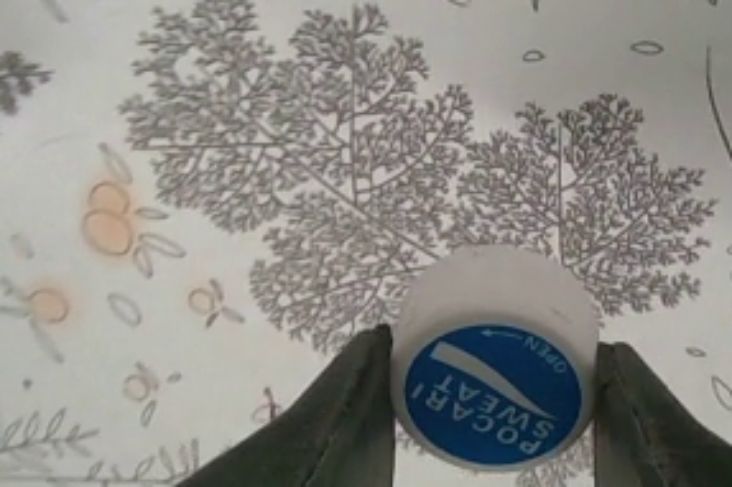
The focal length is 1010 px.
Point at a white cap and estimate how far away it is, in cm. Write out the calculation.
Pixel: (496, 330)
Edge pixels: (496, 248), (496, 470)
Apparent span = 470 − 248 = 222 px
Real span ≈ 3.1 cm
Distance from the camera = focal length × real span / apparent span = 1010 × 3.1 / 222 = 14.1 cm
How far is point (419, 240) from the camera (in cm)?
20.7
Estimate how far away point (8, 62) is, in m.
0.203
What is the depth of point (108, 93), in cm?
20.3
